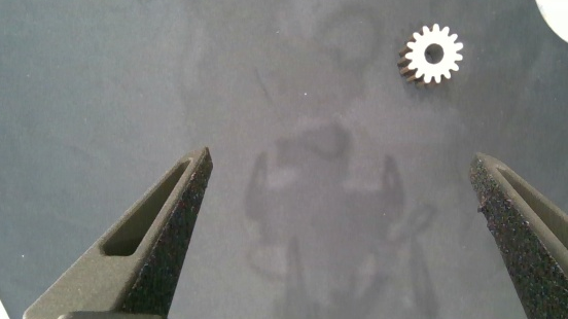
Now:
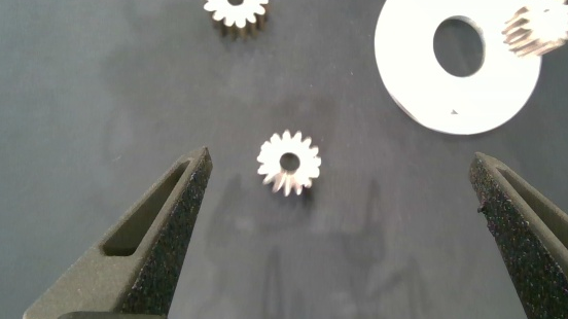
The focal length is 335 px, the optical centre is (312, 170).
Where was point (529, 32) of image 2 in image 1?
out of view
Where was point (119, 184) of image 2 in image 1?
[278, 55]
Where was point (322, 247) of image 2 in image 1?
[439, 141]
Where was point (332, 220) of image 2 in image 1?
[454, 119]
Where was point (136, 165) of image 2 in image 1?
[294, 40]
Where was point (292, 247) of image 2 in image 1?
[413, 136]
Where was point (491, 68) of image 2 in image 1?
out of view
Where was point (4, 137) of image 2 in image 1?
[193, 0]
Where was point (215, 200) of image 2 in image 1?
[355, 82]
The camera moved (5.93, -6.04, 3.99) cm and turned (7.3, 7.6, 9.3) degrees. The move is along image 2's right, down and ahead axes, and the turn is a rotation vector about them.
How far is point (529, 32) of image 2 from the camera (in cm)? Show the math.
In image 1: out of view, so can't triangulate
Depth ≈ 24.2 cm
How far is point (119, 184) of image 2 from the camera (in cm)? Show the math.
In image 1: (278, 55)
Lens distortion: small
With the camera's turn undone = (278, 55) rotated by (-7.3, -7.6, -9.3) degrees = (220, 109)
Shift in x = 220 − 119 = 101 px
Pixels from centre = 220 − 312 = -92 px
Depth = (focal length × move right − pixels from centre × move ahead) / shift = (335 × 5.93 − (-92) × 3.99) / 101 = (1986.55 − (-367.08)) / 101 = 2353.63 / 101 = 23.3 cm
